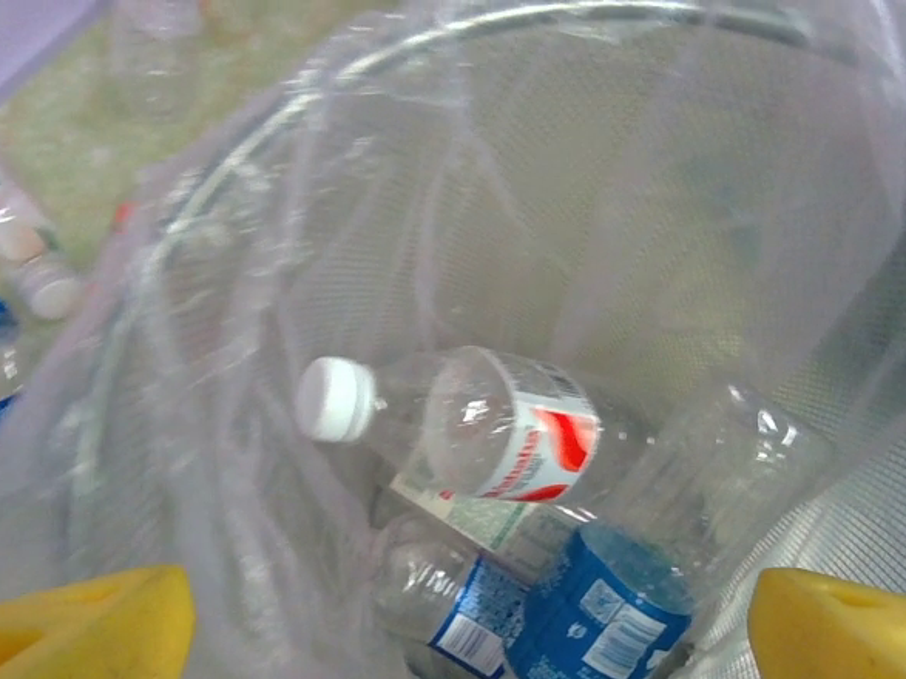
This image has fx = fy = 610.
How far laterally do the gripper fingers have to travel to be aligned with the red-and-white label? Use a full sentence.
Relative to the jaws, the side-to-side position of the red-and-white label is 36 millimeters to the right.
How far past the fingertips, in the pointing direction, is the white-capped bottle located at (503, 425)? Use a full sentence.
Along the gripper's pointing direction, the white-capped bottle located at (503, 425) lies ahead of the fingertips by 132 millimeters.
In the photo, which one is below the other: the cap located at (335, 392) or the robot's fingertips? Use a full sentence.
The robot's fingertips appear below the cap located at (335, 392) in the photo.
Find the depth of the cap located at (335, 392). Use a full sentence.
From where the picture was taken, the cap located at (335, 392) is about 222 millimeters away.
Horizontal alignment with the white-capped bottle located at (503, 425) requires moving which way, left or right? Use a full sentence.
To grasp the white-capped bottle located at (503, 425), the jaws have to slide right.
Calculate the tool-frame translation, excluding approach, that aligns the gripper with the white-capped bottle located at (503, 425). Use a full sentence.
The sideways and vertical offset from the gripper's axis to the white-capped bottle located at (503, 425) is 13 millimeters to the right and 65 millimeters down.
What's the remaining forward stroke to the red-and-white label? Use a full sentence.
Looking down the gripper's axis, the fingertips are behind the red-and-white label by 143 millimeters.
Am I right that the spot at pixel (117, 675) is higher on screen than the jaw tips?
No.
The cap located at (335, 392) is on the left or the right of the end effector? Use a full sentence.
The lateral correction needed for the cap located at (335, 392) is to the left.
